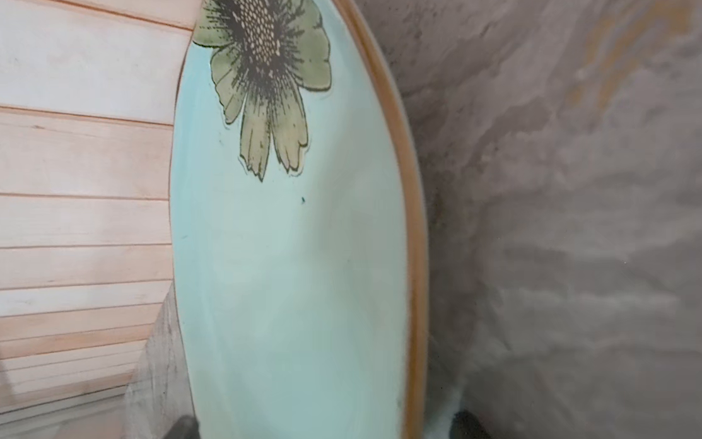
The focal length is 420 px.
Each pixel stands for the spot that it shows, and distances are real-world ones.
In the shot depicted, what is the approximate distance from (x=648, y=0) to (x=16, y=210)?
328 millimetres

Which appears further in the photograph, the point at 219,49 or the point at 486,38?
the point at 219,49

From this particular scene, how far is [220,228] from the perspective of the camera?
19.8cm

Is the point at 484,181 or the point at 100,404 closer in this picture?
the point at 484,181

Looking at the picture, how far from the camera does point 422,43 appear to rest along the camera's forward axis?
10.5 centimetres

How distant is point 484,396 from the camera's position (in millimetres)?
96

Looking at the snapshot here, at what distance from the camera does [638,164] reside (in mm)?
69

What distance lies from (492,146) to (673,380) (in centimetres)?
4.7

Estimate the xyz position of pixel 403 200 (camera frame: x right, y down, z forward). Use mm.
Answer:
(9, -3, 77)

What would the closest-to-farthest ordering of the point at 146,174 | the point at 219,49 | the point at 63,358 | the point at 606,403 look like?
1. the point at 606,403
2. the point at 219,49
3. the point at 146,174
4. the point at 63,358

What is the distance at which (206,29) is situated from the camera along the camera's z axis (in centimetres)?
17.1

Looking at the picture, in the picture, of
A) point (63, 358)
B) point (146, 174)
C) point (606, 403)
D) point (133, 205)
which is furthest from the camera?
point (63, 358)

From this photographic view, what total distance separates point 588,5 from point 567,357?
0.058 metres

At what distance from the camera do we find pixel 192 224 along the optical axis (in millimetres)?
215

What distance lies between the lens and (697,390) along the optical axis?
0.065 m

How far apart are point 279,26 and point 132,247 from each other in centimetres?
27.6

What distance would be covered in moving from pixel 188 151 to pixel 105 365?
551 mm

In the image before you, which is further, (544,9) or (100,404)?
(100,404)

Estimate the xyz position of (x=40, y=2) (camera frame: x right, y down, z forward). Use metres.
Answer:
(-0.122, -0.080, 0.154)

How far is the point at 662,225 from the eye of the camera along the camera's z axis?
0.221ft

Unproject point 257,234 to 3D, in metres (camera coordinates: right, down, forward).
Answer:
(-0.039, 0.005, 0.172)

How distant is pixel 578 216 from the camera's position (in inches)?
3.04

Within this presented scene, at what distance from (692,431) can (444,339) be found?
47 mm
